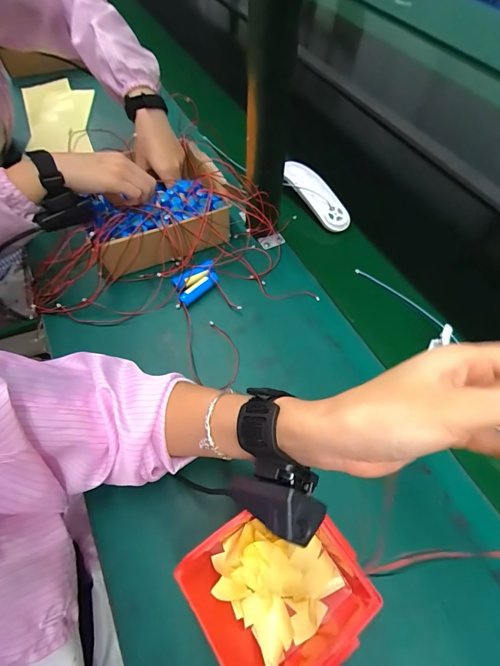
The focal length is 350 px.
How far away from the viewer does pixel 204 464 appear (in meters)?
0.364

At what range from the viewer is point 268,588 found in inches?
12.88

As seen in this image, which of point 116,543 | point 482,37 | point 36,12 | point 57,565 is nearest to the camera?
point 57,565

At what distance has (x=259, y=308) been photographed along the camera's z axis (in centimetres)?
51.5

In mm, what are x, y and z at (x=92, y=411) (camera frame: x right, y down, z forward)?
(-135, 67, 297)

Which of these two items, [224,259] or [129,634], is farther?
[224,259]

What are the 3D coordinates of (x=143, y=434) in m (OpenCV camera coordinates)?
(-0.092, 0.088, 0.299)

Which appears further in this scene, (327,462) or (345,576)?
(345,576)

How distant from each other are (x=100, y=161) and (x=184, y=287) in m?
0.197

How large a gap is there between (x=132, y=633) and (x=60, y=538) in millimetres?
125

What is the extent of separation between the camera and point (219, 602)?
317mm

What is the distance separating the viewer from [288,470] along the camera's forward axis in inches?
9.12

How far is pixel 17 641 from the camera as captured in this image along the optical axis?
0.714ft

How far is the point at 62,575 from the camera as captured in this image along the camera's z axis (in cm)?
25.9

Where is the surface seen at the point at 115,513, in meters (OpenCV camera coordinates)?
(-0.143, 0.192, 0.369)

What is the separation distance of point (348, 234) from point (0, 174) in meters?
0.508

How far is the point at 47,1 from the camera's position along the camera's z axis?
1.678 feet

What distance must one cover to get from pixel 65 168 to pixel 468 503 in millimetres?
619

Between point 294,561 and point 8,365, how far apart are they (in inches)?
11.76

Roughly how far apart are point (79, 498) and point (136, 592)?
0.169 metres

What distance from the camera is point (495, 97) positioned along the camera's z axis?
46.06 inches

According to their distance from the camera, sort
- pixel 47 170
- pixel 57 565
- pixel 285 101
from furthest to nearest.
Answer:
pixel 285 101, pixel 47 170, pixel 57 565

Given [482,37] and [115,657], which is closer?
[115,657]
